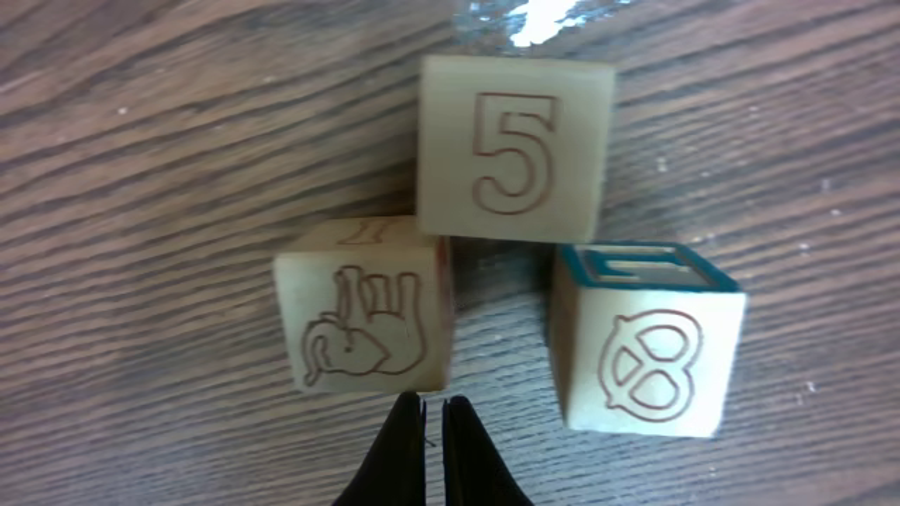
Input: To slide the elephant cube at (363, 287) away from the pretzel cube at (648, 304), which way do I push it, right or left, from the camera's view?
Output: left
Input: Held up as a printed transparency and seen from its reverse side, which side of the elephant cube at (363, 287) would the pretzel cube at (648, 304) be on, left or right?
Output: left
